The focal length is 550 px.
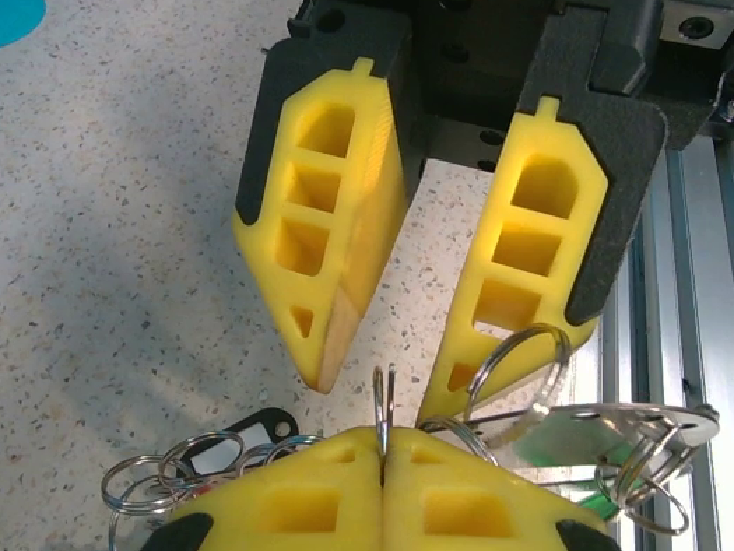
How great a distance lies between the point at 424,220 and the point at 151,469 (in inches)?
6.47

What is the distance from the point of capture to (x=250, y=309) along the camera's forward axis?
0.25m

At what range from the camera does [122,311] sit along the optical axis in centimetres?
24.3

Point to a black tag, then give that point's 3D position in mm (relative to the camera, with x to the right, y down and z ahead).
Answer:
(227,446), at (-54, 66, 212)

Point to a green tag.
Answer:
(565, 441)

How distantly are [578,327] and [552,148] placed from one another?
3.2cm

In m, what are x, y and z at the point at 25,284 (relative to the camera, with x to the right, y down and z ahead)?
(-0.155, 0.004, 0.248)

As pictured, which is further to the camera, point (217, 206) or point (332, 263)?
point (217, 206)

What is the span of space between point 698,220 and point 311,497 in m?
0.29

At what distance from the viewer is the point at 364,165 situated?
0.10 meters

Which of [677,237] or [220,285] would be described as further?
[677,237]

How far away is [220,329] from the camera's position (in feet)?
0.79

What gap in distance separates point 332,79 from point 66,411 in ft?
0.61

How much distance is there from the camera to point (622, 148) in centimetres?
9.2

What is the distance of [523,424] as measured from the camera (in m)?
0.10

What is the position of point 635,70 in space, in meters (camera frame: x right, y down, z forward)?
(0.046, -0.035, 0.091)

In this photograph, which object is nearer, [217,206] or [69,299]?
[69,299]

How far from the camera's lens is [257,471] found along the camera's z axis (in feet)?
0.25

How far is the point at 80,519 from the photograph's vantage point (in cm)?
20.1
